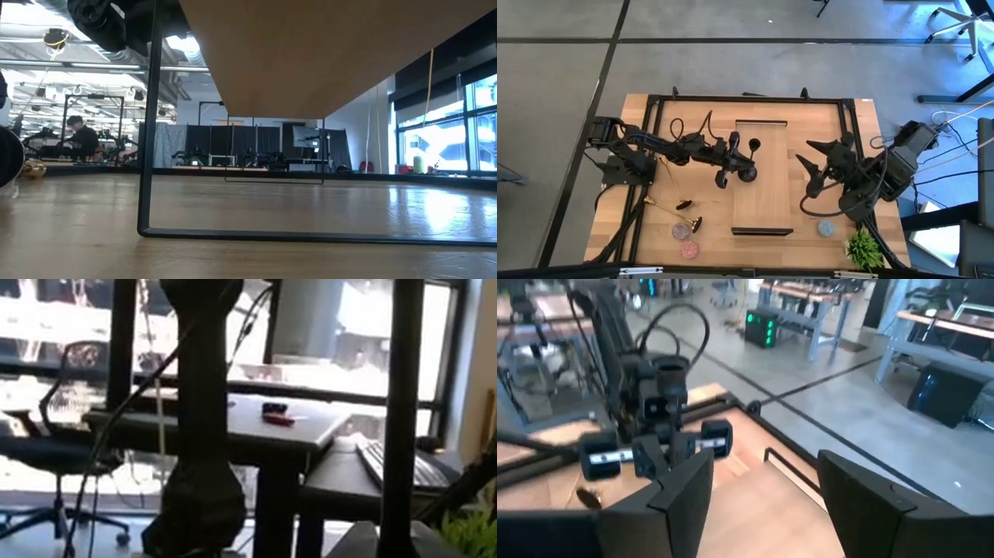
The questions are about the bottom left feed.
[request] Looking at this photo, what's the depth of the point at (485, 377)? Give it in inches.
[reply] Somewhere near 121.3 inches.
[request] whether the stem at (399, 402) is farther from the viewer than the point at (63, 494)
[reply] no
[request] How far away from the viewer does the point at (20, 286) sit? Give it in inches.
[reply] 121.3 inches.
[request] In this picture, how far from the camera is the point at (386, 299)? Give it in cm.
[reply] Its depth is about 328.0 centimeters.
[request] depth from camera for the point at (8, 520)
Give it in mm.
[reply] 2950 millimeters.
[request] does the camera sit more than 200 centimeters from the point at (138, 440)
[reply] no
